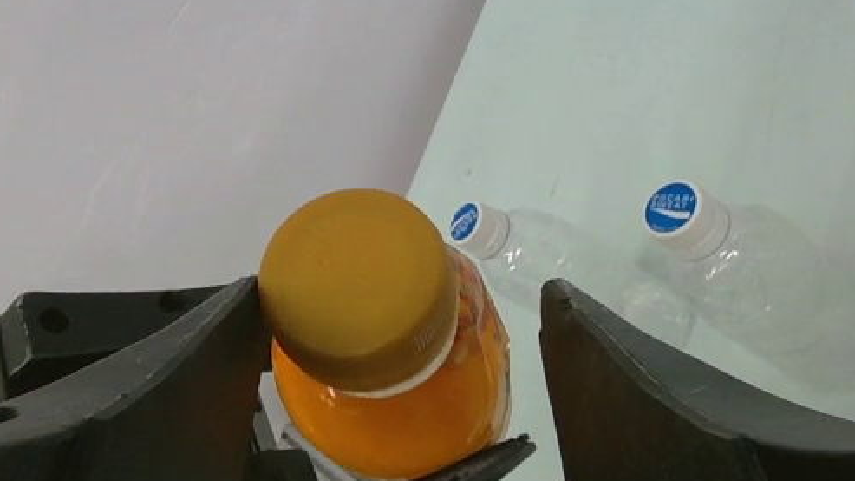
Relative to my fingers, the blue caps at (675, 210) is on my right.
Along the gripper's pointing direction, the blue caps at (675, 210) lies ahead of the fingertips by 10.7 cm.
